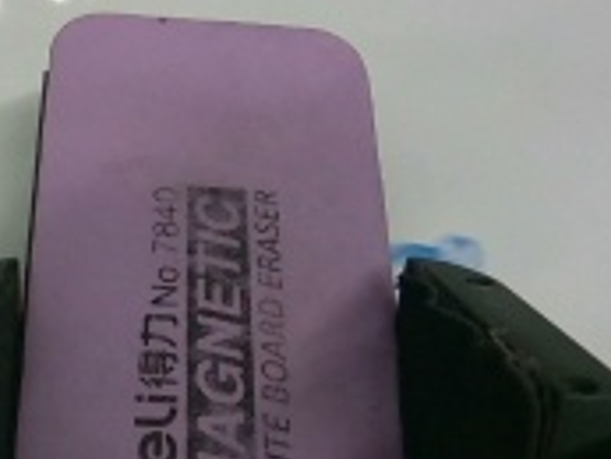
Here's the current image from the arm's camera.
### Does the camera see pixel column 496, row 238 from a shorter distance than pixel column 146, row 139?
no

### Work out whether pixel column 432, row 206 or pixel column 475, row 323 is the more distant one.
pixel column 432, row 206

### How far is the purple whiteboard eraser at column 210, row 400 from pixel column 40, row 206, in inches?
1.2 in

